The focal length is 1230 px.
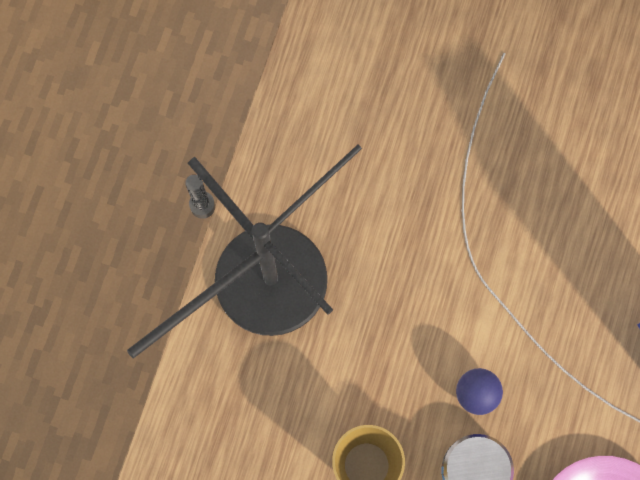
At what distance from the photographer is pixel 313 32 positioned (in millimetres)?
1651

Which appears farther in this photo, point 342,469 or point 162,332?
point 342,469

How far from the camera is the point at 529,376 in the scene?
5.046ft

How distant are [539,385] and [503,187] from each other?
260mm

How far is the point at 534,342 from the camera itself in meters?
1.546

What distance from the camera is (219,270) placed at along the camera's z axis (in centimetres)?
155.9

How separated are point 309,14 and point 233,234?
320 mm

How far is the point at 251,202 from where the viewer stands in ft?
5.232

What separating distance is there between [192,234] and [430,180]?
3.030 feet

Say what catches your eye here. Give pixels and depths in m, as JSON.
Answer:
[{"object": "bolt", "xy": [199, 198], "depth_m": 1.457}]

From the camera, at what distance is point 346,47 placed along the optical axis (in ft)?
5.397

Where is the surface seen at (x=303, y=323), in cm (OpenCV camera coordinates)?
(-2.1, 10.5, 154.5)

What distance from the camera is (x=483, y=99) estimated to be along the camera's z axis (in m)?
1.623

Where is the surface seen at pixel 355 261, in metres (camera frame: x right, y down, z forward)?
(0.045, 0.028, 1.575)

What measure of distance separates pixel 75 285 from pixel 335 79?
3.183 ft

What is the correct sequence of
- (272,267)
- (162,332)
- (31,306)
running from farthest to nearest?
(31,306), (272,267), (162,332)

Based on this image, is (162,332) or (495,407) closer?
(162,332)

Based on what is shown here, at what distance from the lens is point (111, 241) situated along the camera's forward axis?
2.430 m
